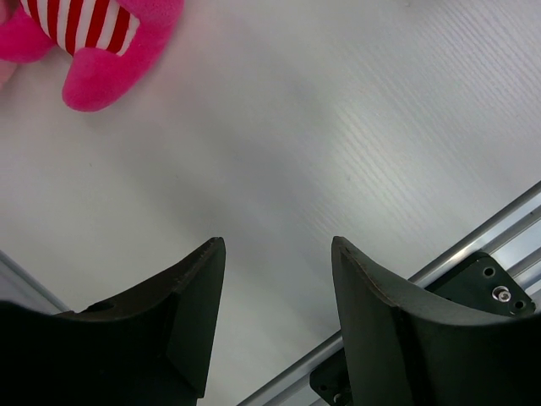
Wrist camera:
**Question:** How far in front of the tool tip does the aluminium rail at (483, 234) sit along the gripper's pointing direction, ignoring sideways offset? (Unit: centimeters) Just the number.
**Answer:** 7.1

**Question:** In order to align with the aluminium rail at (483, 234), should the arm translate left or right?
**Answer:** right

